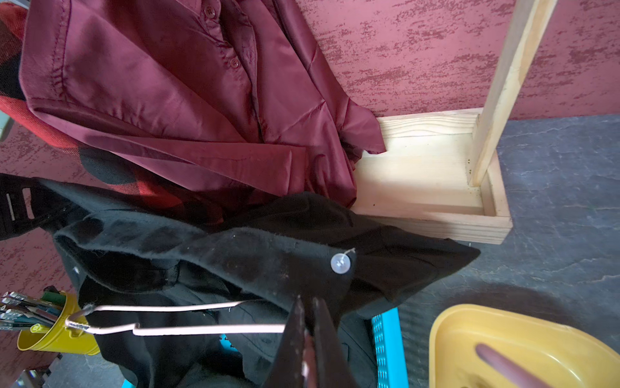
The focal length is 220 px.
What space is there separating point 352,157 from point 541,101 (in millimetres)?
347

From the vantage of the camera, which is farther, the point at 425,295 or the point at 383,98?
the point at 383,98

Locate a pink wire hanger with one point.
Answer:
(201,330)

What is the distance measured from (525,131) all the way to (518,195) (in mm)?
140

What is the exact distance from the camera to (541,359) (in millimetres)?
247

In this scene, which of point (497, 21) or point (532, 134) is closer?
point (497, 21)

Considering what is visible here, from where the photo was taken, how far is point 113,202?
0.173 m

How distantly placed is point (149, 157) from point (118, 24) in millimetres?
105

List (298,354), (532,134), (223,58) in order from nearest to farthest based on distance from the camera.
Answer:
1. (298,354)
2. (223,58)
3. (532,134)

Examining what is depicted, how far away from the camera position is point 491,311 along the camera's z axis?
23.8cm

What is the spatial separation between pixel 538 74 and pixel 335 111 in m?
0.344

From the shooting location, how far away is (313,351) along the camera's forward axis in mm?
73

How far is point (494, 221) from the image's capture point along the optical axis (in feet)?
0.979

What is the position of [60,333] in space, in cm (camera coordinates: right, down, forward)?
(-44.2, 24.1, 38.9)

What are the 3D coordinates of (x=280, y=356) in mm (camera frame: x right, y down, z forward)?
(-8, 47, 66)

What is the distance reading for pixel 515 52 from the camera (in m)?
0.221

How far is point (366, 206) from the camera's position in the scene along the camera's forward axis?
43.3 centimetres

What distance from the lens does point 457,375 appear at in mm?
263
